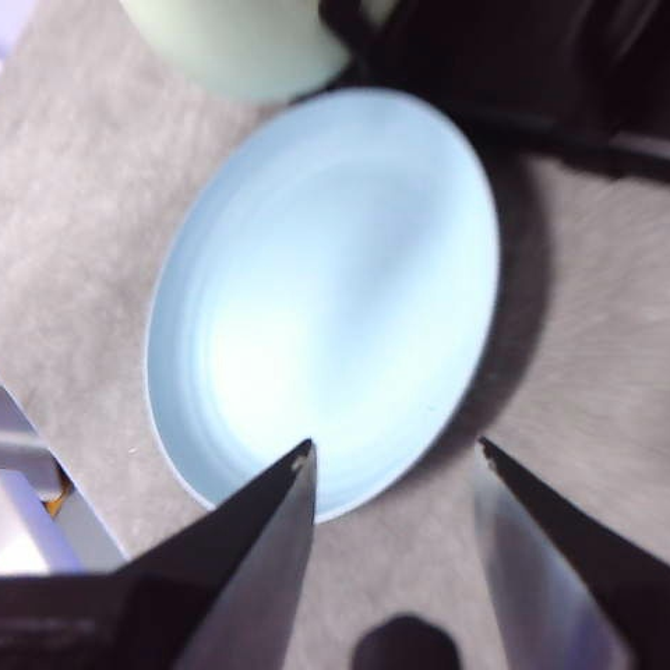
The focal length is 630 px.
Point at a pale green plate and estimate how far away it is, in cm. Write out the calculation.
Position in the image: (239, 41)
Endpoints: (158, 50), (345, 50)
Apparent span = 345 - 158 = 187 px
Physical span ~ 7.9 cm
Distance = focal length * physical span / apparent span = 630 * 7.9 / 187 = 26.6 cm
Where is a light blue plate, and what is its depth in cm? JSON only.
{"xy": [321, 295], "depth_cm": 30.6}
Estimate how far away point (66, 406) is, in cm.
41.0
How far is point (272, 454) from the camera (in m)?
0.29
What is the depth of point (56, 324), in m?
0.45
